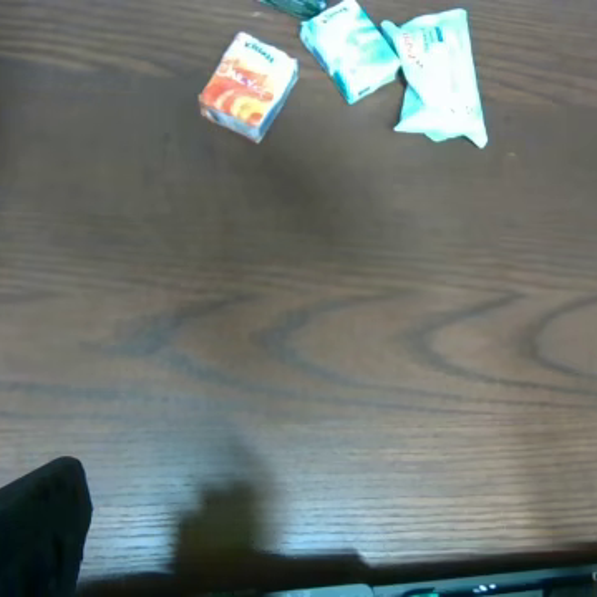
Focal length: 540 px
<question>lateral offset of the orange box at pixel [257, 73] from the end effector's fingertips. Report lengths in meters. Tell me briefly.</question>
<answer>About 0.067 metres to the left, I think.</answer>
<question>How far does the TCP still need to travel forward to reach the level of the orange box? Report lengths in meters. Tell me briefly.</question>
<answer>Approximately 0.385 metres.</answer>
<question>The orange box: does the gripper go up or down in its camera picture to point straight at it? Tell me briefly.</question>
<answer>Up, in the image.</answer>
